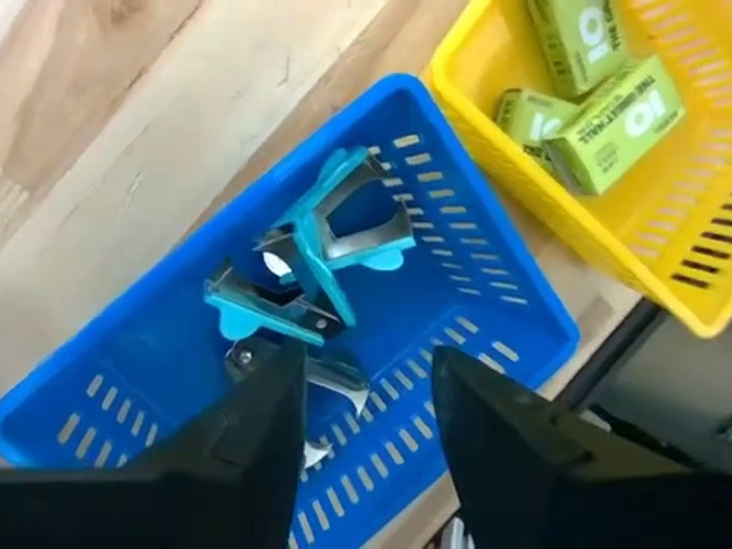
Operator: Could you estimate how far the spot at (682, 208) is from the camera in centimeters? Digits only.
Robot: 23.7
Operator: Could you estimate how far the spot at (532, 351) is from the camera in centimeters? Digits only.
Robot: 18.8
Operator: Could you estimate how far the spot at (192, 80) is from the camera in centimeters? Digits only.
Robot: 18.0
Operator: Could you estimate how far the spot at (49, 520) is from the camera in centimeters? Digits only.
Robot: 3.4
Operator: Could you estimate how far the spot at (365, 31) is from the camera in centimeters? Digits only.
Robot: 20.1
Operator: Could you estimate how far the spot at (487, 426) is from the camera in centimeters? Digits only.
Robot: 7.8
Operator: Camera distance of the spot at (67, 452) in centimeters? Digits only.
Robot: 15.1
